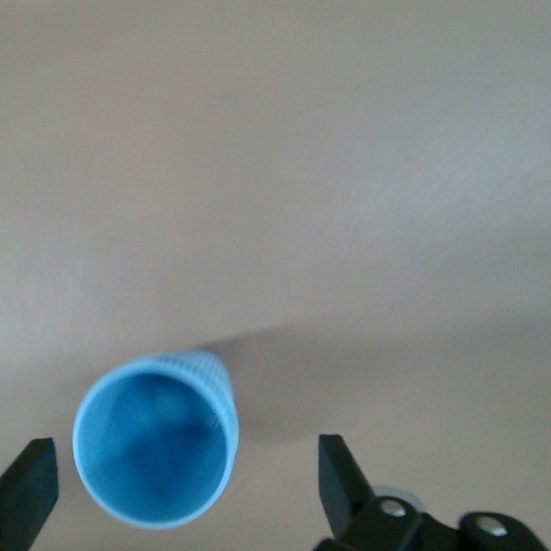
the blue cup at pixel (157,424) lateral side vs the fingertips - Left
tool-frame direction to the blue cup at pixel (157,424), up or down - Down
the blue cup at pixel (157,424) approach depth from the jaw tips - 0.150 m
